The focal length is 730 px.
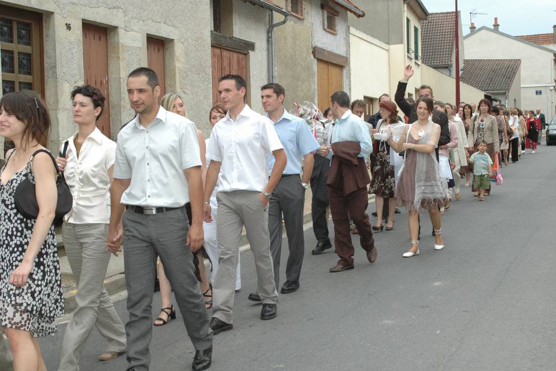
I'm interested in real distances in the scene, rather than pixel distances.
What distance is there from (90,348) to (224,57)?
1018 cm

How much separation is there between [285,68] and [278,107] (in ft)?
37.0

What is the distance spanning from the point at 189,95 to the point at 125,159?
8653 mm

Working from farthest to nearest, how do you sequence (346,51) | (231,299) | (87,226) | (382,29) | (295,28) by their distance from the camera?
(382,29) > (346,51) > (295,28) > (231,299) > (87,226)

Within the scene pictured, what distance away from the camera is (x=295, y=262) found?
7.02 meters

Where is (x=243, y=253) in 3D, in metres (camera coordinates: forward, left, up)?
(9.17, 0.43, -0.85)

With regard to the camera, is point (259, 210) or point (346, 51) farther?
point (346, 51)

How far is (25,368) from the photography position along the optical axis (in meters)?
3.92

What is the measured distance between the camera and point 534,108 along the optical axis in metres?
69.7

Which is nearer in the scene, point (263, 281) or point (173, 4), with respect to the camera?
point (263, 281)

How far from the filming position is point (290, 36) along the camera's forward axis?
18.3m

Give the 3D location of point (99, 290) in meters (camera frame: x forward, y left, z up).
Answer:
(4.77, 1.17, -0.68)

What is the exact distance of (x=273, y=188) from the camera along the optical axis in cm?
579

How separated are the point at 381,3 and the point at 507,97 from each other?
3007 centimetres

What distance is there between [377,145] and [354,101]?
2.52ft

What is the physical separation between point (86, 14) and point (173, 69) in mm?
2546

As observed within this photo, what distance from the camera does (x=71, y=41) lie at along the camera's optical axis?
33.2 feet

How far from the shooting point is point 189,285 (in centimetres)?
464

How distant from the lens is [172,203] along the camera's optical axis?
4.57 meters

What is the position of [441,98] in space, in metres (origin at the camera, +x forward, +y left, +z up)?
(40.09, -8.97, 4.79)

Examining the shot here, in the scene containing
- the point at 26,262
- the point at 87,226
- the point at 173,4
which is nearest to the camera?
the point at 26,262

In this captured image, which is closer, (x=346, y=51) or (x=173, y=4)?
(x=173, y=4)

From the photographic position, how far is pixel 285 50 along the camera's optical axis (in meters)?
18.0
